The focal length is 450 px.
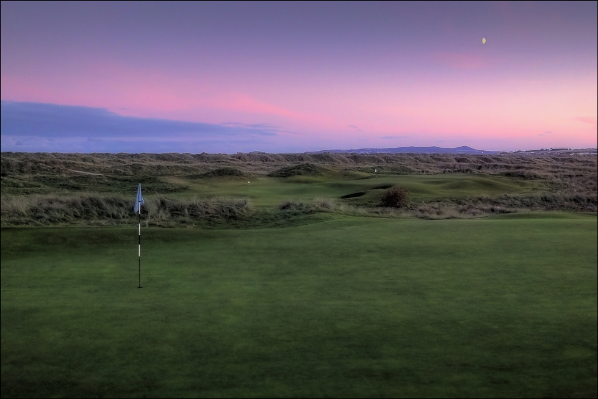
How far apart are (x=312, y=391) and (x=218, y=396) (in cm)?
88

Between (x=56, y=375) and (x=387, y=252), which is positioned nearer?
(x=56, y=375)

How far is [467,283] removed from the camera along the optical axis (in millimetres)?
7484

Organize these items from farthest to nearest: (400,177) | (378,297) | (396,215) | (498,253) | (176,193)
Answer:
1. (400,177)
2. (176,193)
3. (396,215)
4. (498,253)
5. (378,297)

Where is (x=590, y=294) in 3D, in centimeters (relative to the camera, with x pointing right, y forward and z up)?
(444, 682, -144)

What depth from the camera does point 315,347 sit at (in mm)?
5160

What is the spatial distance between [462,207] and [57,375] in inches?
914

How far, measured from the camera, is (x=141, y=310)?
20.5 feet

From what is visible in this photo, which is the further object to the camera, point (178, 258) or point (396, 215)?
point (396, 215)

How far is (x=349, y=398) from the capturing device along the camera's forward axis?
4.24 meters

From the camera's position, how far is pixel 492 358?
4.96m

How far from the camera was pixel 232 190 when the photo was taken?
117 ft

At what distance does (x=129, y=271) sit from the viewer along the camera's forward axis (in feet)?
28.0

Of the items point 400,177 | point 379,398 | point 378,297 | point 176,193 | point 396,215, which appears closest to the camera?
point 379,398

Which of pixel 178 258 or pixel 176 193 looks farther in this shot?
pixel 176 193

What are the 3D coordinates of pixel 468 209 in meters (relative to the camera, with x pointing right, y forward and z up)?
(8.91, 23.55, -0.51)

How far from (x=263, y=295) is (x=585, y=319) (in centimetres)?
444

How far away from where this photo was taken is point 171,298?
22.2 ft

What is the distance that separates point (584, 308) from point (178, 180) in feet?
115

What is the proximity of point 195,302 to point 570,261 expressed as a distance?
6880 mm

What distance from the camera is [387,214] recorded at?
22.4m

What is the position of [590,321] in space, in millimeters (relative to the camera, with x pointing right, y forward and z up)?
(3815, 5867, -1594)

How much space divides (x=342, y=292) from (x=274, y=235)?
16.0ft
